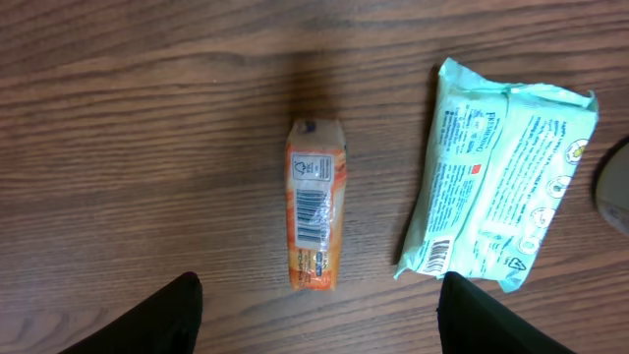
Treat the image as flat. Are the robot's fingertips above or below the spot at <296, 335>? above
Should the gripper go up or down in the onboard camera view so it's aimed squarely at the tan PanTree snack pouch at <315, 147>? up
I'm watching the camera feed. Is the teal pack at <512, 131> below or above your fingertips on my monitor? above
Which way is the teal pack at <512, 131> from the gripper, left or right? right
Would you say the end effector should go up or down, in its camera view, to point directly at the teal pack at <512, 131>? up
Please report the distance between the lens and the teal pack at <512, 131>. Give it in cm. 15.2
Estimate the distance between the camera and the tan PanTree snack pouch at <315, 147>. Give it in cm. 13.0
